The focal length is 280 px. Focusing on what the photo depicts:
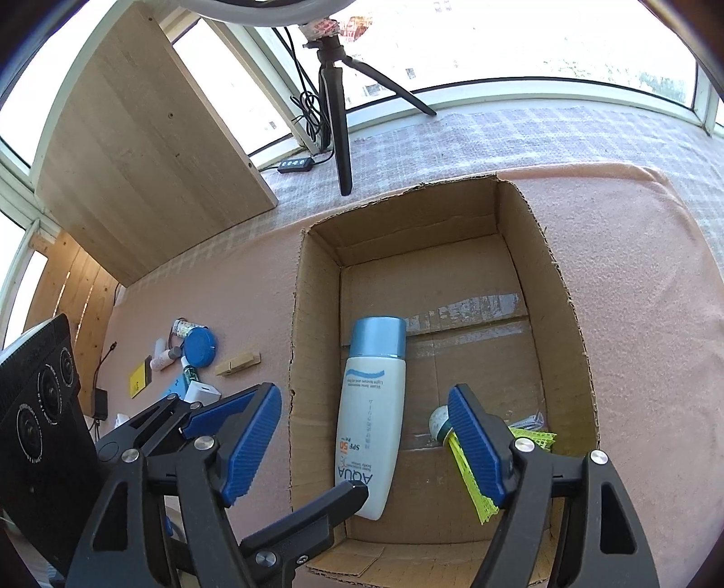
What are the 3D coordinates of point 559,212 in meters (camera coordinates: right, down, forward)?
(0.185, -0.096, 0.203)

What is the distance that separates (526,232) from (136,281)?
75.9 centimetres

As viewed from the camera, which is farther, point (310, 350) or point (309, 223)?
point (309, 223)

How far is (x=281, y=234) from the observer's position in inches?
12.90

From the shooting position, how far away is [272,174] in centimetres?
41.2

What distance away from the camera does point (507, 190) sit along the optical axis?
168 mm

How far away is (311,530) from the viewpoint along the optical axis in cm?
7.6

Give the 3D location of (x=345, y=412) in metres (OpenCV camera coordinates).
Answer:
(-0.012, 0.066, 0.179)

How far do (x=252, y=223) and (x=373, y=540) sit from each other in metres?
0.409

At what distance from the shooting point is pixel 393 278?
238 millimetres

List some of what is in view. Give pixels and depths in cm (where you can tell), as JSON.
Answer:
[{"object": "yellow shuttlecock", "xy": [534, 437]}, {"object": "bottle", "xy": [376, 407], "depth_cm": 17.1}, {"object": "box", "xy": [566, 294], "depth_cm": 12.2}, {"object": "wooden board", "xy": [150, 149], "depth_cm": 25.7}]

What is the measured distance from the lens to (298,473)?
0.494 ft

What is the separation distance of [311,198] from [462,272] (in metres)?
0.226

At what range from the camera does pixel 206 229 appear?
39.5 centimetres

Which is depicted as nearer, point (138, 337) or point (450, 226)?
point (450, 226)

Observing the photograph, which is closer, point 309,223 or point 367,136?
point 309,223

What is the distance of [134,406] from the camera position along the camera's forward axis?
1.136 feet

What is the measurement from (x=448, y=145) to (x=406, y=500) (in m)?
0.372
